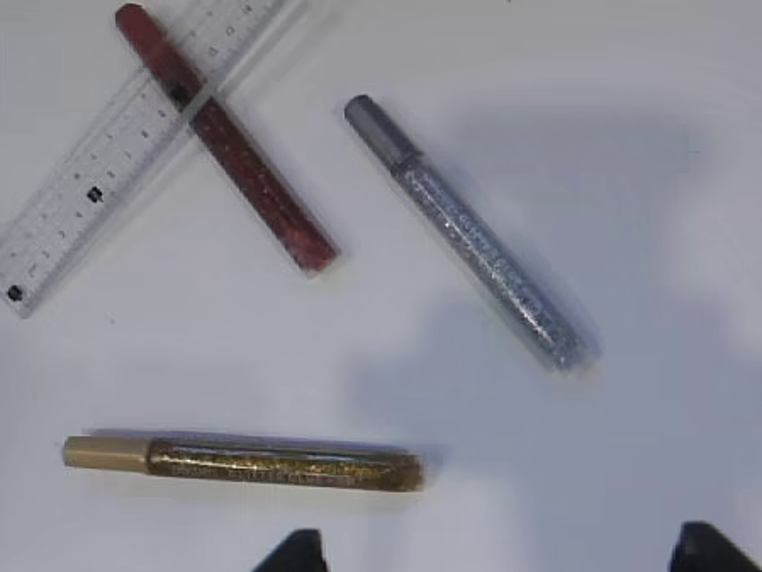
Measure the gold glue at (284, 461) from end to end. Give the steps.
Physical size ≈ 13.1 cm
Edge pixels: (63, 447), (425, 471)
Apparent size = √((425 - 63)² + (471 - 447)²) = 363 px
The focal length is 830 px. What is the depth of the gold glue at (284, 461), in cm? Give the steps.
Depth = focal length × physical size / apparent size = 830 × 13.1 / 363 = 30.0 cm
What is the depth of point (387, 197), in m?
0.32
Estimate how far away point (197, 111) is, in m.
0.31
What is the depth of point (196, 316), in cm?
31.6
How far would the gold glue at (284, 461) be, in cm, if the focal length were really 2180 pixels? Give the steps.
Depth = focal length × physical size / apparent size = 2180 × 13.1 / 363 = 78.7 cm
